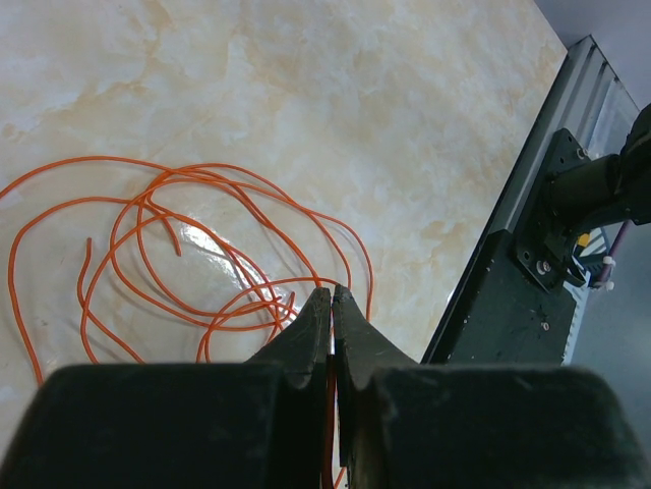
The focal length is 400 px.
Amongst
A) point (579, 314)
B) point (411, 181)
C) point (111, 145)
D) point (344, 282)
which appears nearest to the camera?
point (111, 145)

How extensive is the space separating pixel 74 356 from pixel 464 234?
0.28 m

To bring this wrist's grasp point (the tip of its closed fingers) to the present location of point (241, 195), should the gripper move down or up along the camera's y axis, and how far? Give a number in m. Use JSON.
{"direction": "up", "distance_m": 0.049}

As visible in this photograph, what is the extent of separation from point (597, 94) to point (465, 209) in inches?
13.74

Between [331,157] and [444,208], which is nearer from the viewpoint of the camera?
[331,157]

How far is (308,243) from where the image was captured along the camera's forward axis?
254 mm

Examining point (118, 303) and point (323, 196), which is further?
point (323, 196)

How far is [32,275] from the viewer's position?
177 mm

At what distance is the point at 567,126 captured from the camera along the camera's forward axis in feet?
1.52

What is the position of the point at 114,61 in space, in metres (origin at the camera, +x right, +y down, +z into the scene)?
(-0.118, -0.100, 0.215)

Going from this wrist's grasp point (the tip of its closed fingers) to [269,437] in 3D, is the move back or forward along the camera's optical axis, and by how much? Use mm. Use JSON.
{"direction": "back", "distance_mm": 115}

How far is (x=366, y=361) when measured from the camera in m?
0.08

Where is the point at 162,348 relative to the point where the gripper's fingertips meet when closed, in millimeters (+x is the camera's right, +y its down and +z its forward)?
(-85, 33, 49)

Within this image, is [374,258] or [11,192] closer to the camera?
[11,192]

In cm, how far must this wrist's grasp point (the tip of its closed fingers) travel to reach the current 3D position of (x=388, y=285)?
13.7

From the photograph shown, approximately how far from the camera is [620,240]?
457mm

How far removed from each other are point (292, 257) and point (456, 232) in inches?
6.00

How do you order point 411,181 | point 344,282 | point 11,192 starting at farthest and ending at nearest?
point 411,181 > point 344,282 > point 11,192

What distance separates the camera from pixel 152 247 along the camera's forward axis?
0.674ft

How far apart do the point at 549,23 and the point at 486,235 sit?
1.313 ft

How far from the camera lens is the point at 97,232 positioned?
194 mm

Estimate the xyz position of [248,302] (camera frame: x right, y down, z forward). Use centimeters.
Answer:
(-4.6, 3.2, 22.5)

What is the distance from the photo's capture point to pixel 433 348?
29.2 cm

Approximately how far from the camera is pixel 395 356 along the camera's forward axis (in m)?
0.08

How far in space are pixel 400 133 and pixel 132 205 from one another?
0.21m

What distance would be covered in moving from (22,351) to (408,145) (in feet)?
0.91

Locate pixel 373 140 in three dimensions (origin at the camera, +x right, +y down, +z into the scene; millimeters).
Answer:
(33, -80, 302)
